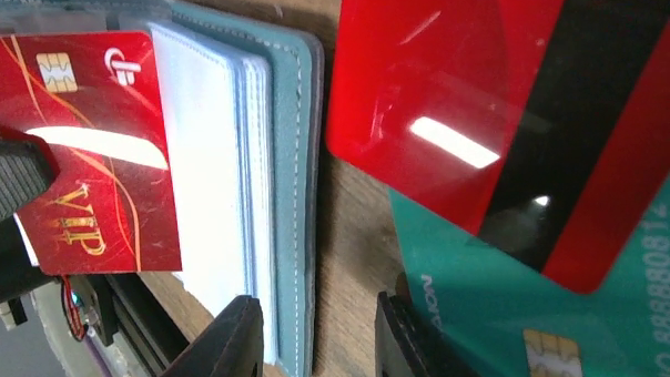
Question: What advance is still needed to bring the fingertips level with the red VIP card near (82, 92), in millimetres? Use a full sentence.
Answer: Counting only the direction the gripper points, the red VIP card near (82, 92) is ahead of the jaw tips by 47 mm.

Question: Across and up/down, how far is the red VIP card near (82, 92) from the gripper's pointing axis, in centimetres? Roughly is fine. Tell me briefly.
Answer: Move 7 cm to the left and 4 cm up.

